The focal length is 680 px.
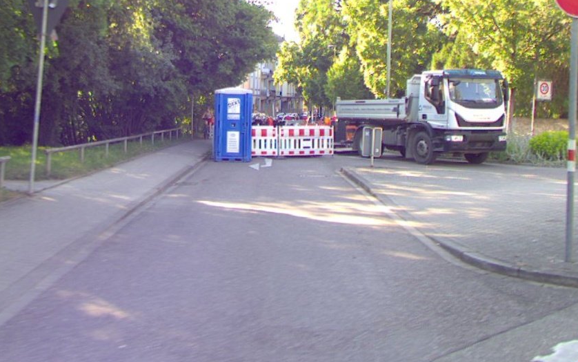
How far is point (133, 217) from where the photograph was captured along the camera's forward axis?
948 cm

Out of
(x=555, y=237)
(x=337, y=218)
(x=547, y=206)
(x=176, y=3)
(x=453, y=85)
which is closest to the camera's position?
(x=555, y=237)

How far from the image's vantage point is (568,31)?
34.4 meters

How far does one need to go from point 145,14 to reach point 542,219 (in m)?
17.3

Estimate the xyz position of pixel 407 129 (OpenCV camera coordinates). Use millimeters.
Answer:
(3639, -1600, 22387)

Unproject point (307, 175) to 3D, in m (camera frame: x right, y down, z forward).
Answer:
(0.39, -0.14, 16.49)

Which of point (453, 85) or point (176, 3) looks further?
point (176, 3)

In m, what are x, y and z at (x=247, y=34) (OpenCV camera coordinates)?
(-1.80, -6.16, 29.67)

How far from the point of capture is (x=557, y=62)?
35272 millimetres

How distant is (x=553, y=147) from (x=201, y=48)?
48.0 ft

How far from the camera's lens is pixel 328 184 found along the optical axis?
14432 millimetres

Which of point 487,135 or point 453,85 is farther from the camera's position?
point 453,85

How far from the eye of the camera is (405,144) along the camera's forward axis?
25.4 meters

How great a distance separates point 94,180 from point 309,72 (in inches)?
2285

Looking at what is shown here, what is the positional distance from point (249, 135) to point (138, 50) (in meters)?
4.66

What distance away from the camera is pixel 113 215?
370 inches

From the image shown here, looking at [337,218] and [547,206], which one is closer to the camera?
[337,218]

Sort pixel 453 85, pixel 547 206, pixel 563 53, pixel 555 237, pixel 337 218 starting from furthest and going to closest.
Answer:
pixel 563 53
pixel 453 85
pixel 547 206
pixel 337 218
pixel 555 237

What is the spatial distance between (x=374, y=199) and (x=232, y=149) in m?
10.4

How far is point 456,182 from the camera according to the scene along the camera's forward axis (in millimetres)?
14061

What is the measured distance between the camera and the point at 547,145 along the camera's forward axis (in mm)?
22566

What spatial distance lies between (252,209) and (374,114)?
46.4ft

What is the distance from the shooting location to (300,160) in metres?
21.0
